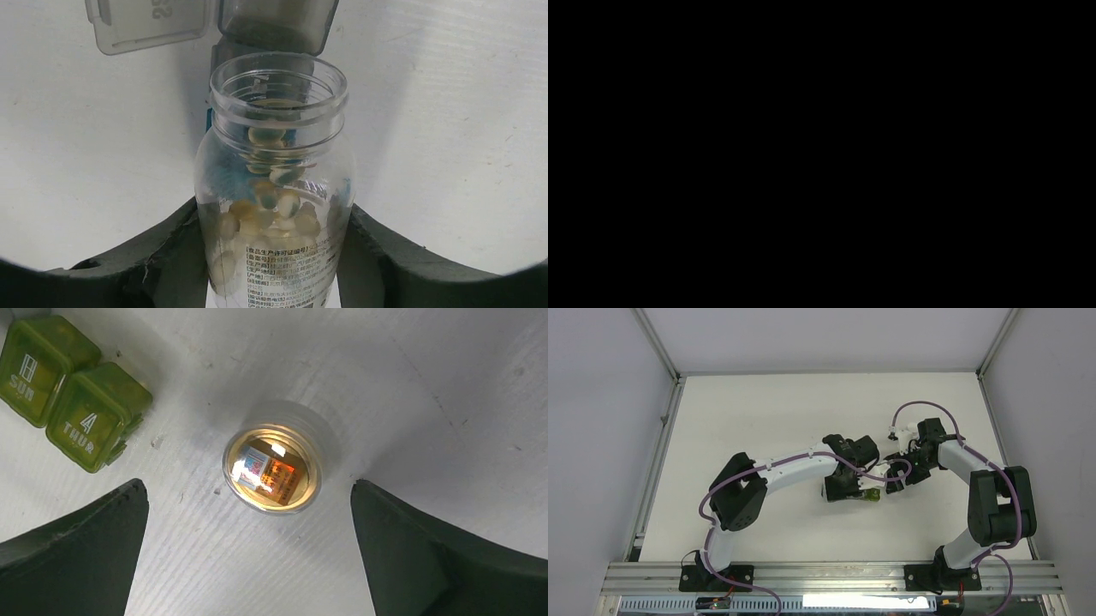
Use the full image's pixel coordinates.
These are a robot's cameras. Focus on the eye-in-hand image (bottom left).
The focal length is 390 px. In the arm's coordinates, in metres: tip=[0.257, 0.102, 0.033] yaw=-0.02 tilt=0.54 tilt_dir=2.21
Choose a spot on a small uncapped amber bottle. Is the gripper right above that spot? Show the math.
Small uncapped amber bottle: pixel (272, 470)
Where the gripper would land: (250, 485)
Offset right in the image ≈ 0.009 m
Offset up in the image ≈ 0.008 m
Image right, in the arm's axes = (cos(yaw), sin(yaw)) = (cos(-0.02), sin(-0.02)) = (1.000, -0.020)
Image up, in the arm's axes = (-sin(yaw), cos(yaw)) = (0.020, 1.000)
Move = offset right × image right + offset up × image up = 0.009 × (1.000, -0.020) + 0.008 × (0.020, 1.000) = (0.009, 0.008) m
New position = tip + move = (0.257, 0.102) + (0.009, 0.008) = (0.266, 0.110) m
Length of the move = √(0.009² + 0.008²) = 0.012 m
Lined up (within 0.02 m)? 0.012 < 0.02, so yes
